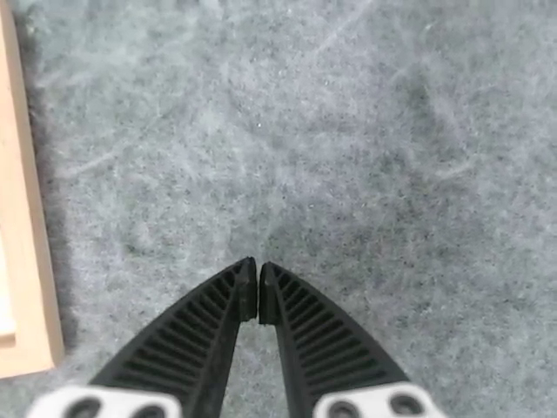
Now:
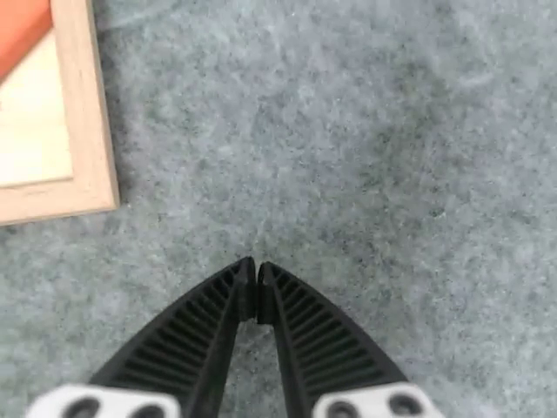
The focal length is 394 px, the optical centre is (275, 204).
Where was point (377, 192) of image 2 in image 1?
[359, 294]
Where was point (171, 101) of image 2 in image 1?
[147, 231]
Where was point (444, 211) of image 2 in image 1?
[430, 306]
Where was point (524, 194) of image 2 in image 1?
[516, 279]
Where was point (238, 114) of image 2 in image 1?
[213, 234]
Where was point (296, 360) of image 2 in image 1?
on the gripper
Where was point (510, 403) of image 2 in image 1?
out of view
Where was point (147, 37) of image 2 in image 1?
[119, 172]
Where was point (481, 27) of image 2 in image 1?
[460, 108]
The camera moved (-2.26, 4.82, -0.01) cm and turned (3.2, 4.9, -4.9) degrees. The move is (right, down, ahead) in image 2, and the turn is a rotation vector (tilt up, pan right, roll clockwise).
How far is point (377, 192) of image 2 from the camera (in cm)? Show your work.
Match in image 1: (359, 294)
Lens distortion: small
With the camera's turn undone = (359, 294) rotated by (-3.2, -4.9, 4.9) degrees = (316, 322)
Disparity in y = 322 − 192 = 130 px
Pixels from centre = 322 − 204 = 118 px
Depth = (focal length × move down − pixels from centre × move ahead) ÷ disparity = (394 × 4.82 − 118 × (-0.01)) ÷ 130 = (1899.08 − (-1.18)) ÷ 130 = 1900.26 ÷ 130 = 14.6 cm
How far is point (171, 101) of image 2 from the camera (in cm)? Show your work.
Match in image 1: (147, 231)
Lens distortion: small
With the camera's turn undone = (147, 231) rotated by (-3.2, -4.9, 4.9) degrees = (105, 241)
Disparity in y = 241 − 101 = 140 px
Pixels from centre = 241 − 204 = 37 px
Depth = (focal length × move down − pixels from centre × move ahead) ÷ disparity = (394 × 4.82 − 37 × (-0.01)) ÷ 140 = (1899.08 − (-0.37)) ÷ 140 = 1899.45 ÷ 140 = 13.6 cm
